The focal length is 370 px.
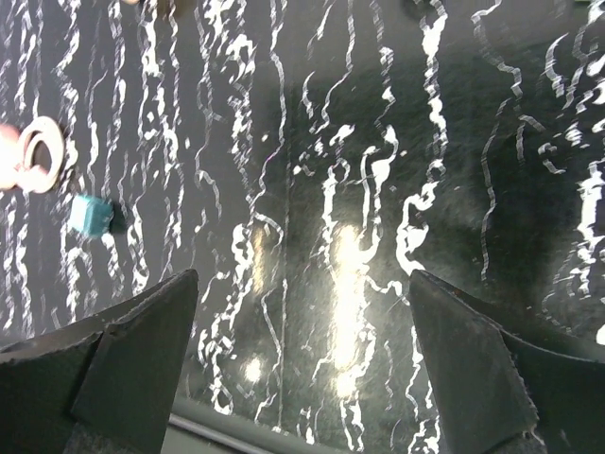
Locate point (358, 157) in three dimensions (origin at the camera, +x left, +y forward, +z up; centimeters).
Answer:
(-4.5, 31.7, 6.3)

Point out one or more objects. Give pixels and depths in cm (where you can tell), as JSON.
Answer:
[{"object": "teal cube", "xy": [90, 214], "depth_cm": 45.0}, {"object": "pale ring", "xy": [38, 156]}]

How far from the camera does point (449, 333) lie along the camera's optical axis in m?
0.107

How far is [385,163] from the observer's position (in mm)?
306

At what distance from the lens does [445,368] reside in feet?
0.364

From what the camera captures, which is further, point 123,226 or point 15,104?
point 15,104

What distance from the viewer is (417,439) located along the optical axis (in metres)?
0.302

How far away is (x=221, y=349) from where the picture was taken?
39.5cm

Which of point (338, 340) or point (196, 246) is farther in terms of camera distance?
point (196, 246)

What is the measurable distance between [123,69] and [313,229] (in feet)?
1.071

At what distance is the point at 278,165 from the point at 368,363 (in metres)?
0.197

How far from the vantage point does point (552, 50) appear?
250 mm

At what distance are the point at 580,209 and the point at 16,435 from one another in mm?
301

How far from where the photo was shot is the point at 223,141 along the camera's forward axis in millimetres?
384

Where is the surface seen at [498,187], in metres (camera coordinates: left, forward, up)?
(-0.140, 0.268, 0.031)

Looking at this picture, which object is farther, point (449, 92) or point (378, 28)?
point (378, 28)

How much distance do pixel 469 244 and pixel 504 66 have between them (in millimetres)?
131

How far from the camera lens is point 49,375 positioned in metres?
0.064
